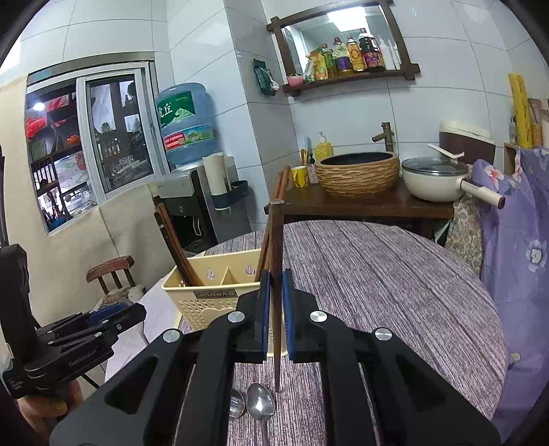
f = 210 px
> Tell me the depth offset from the spot at <307, 302> to the spot at <412, 221>. Report lengths in cm. Leave out the unit.
56
> The spot at <353, 51> closer than the spot at <325, 118>?
Yes.
> How much distance separates the camera from the spot at <213, 274>? Report lengths in cm. Leave out the unit.
29
> I'd like the distance from the camera to the spot at <154, 312>. Report lengths in cm. Leave out the unit.
40
> Find the distance between the spot at <256, 94> and the camera. Report lengths in cm. Leave out the unit.
88
